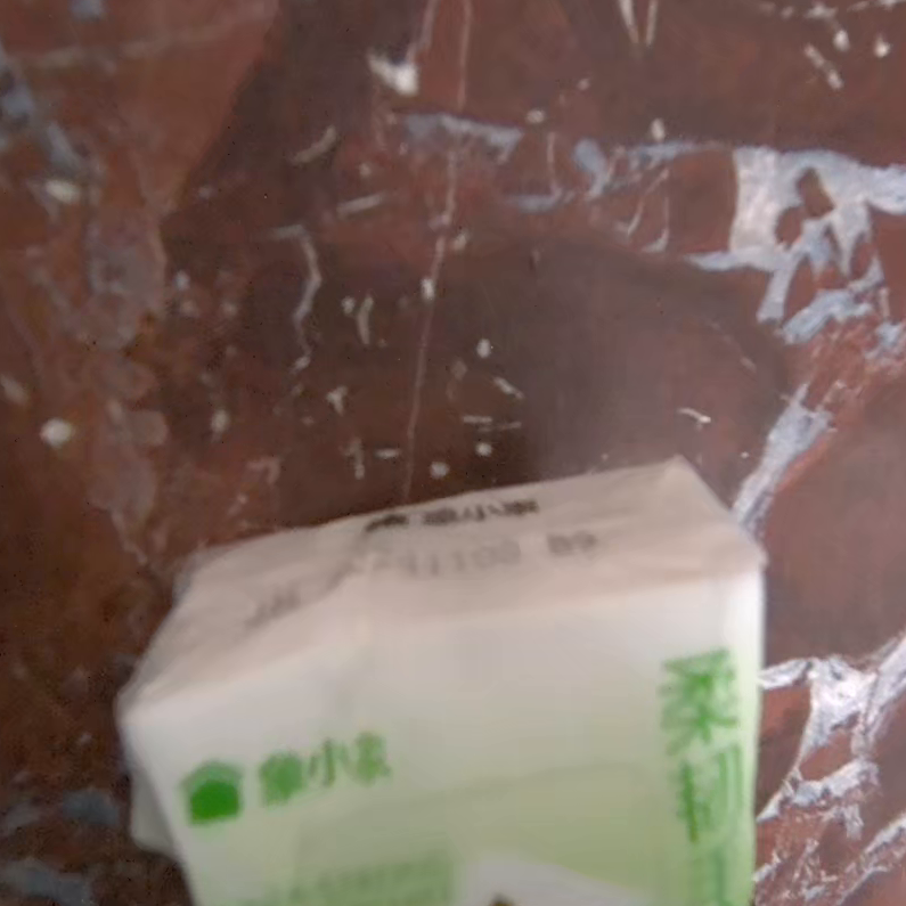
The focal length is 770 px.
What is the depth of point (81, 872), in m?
0.081
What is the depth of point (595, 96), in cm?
8.2
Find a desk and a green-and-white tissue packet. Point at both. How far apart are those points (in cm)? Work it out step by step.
Desk: pixel (609, 161), depth ~ 8.5 cm
Green-and-white tissue packet: pixel (467, 752), depth ~ 6.0 cm
Difference in the image plane ~ 5.5 cm
Depth difference = 8.5 - 6.0 = 2.5 cm
Straight-line distance = sqrt(difference in the image plane**2 + depth difference**2) = sqrt(5.5**2 + 2.5**2) = 6.0 cm
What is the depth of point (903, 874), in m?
0.181
